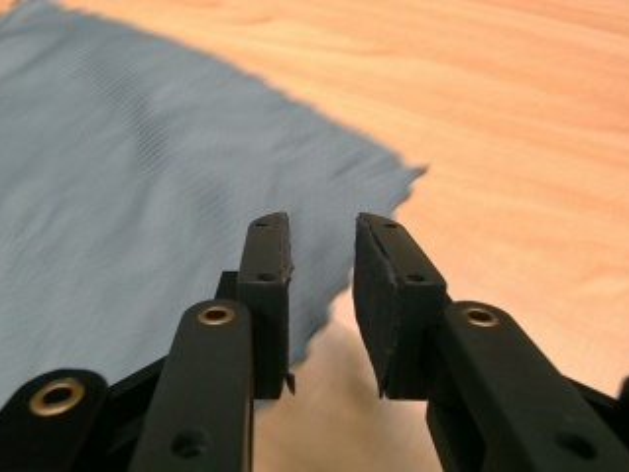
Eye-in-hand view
- depth to pixel x=227, y=197: 6.0 inches
- distance camera to pixel x=146, y=435: 1.8 inches
- sensor-to-pixel x=168, y=65 distance: 7.6 inches
- pixel x=592, y=203 distance from viewpoint: 5.8 inches
- depth offset pixel x=620, y=73 relative to pixel x=103, y=341: 2.3 inches
- estimated 3D distance, pixel x=242, y=217 to pixel x=168, y=65: 3.8 inches
- pixel x=242, y=217 depth value: 5.8 inches
- distance pixel x=592, y=203 to pixel x=227, y=197: 4.9 inches
